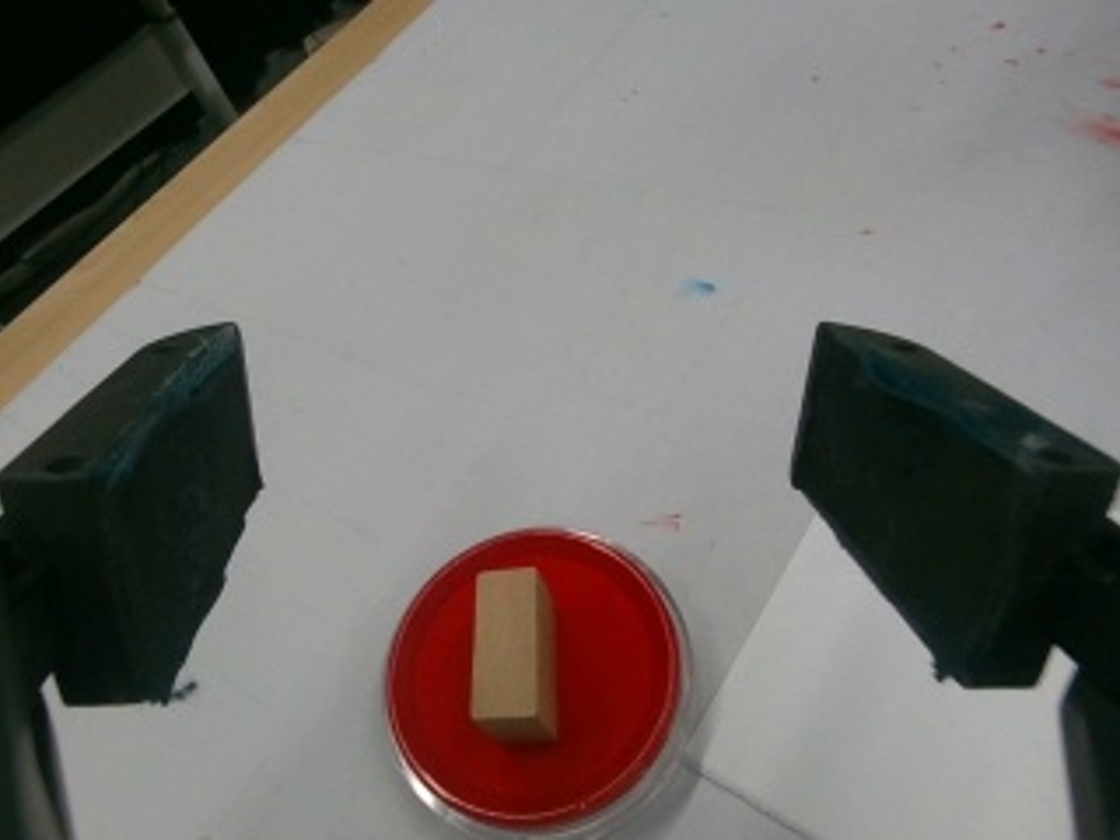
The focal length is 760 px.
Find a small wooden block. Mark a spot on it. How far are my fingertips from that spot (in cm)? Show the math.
Where the fingertips would meet: pixel (520, 387), depth ≈ 10.8 cm
Small wooden block: pixel (519, 649), depth ≈ 16.9 cm
Forward = object depth - fingertip depth = 16.9 - 10.8 = 6.1 cm
Right of the fingertips ≈ 0.3 cm
Down from the fingertips ≈ 5.6 cm
Straight-line distance = sqrt(forward^2 + right^2 + down^2) = sqrt(6.1^2 + 0.3^2 + 5.6^2) = 8.3 cm
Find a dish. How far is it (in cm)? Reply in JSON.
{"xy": [621, 712], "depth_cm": 17.9}
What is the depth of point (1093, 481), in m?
0.07
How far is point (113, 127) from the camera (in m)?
1.59
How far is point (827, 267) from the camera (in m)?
0.26
